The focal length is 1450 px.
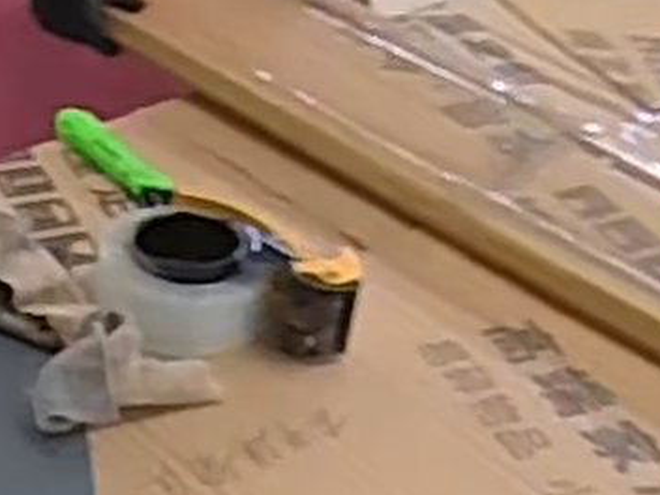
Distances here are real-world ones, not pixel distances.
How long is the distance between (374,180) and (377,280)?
0.366 feet

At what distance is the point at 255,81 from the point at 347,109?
8.3 centimetres

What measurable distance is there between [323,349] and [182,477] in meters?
0.158

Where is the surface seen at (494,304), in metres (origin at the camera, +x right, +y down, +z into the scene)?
(0.117, 0.041, 1.059)

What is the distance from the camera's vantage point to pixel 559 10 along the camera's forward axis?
4.951 feet

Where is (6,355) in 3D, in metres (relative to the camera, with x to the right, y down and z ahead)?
(-0.199, 0.066, 0.877)

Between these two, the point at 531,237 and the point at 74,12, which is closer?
the point at 531,237

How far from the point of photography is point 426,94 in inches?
48.40

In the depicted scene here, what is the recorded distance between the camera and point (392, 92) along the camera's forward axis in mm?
1227

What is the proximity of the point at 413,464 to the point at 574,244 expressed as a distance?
0.261m

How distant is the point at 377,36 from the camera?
1299 mm

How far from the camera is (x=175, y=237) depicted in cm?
97.0

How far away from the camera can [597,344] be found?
1.034m

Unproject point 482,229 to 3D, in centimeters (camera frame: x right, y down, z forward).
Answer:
(11.4, -1.3, 110.6)

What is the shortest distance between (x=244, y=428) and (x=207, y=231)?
146 mm

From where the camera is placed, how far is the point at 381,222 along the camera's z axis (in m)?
1.122

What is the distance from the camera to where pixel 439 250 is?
1100 mm

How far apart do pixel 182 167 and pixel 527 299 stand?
29.0cm

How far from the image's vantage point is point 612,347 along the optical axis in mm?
1031
